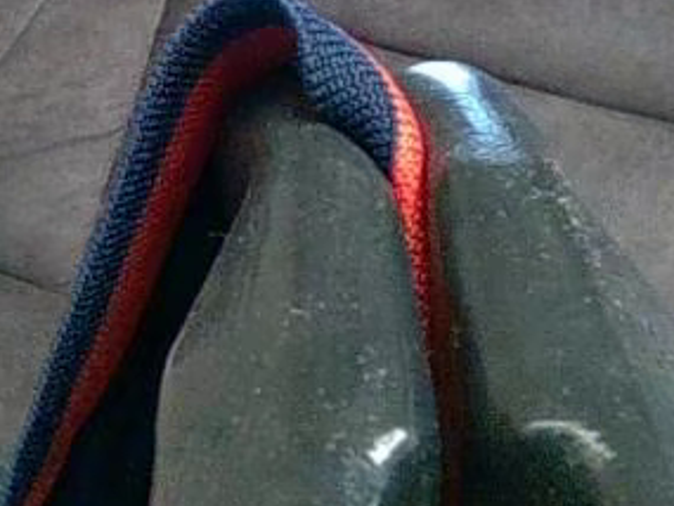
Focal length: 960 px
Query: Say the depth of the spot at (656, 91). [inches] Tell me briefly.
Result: The camera is 35.6 inches from the spot at (656, 91).
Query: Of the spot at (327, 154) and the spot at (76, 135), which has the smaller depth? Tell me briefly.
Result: The spot at (327, 154) is closest.
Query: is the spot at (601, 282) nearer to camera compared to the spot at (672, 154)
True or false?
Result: True.
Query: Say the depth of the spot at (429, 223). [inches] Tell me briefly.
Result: About 3.1 inches.
